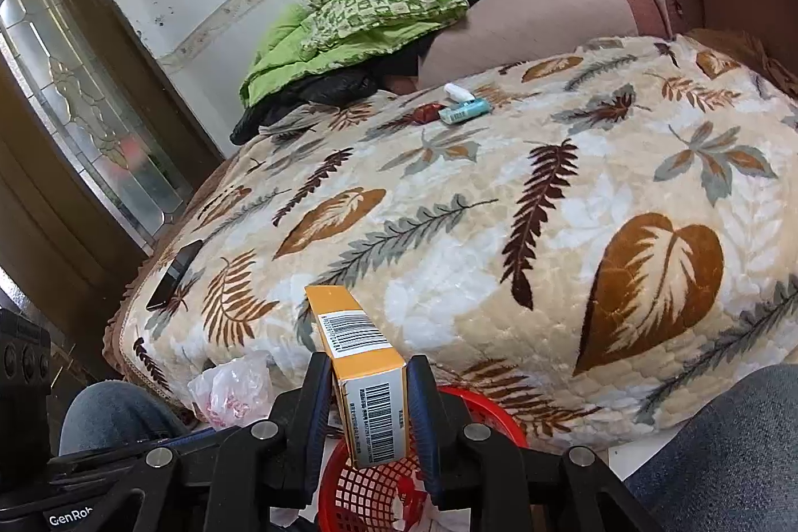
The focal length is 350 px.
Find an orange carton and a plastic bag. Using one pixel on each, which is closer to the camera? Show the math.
Orange carton: pixel (370, 384), depth: about 11.2 cm
Plastic bag: pixel (234, 392), depth: about 16.9 cm
Compare the depths: 11.2 < 16.9
Closer to the camera: orange carton
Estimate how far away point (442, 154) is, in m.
0.467
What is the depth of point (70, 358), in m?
0.797
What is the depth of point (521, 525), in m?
0.049
